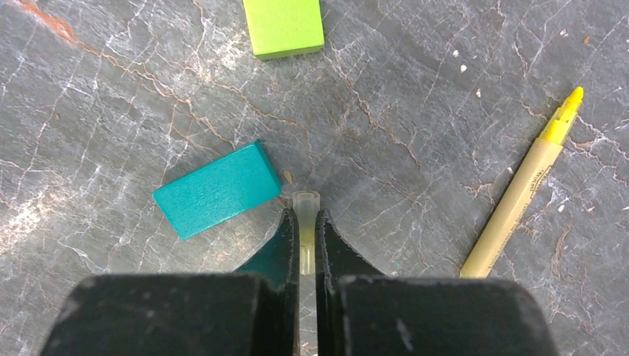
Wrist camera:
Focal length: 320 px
The small pale cap at (305, 200) and the teal block at (219, 189) are 37 millimeters apart.
distance from the surface at (170, 138) to the yellow pen at (519, 208) is roughly 162 millimeters
The picture puts the teal block at (219, 189) at a depth of 135 millimeters.
Looking through the camera, the yellow pen at (519, 208) is about 148 millimeters away.
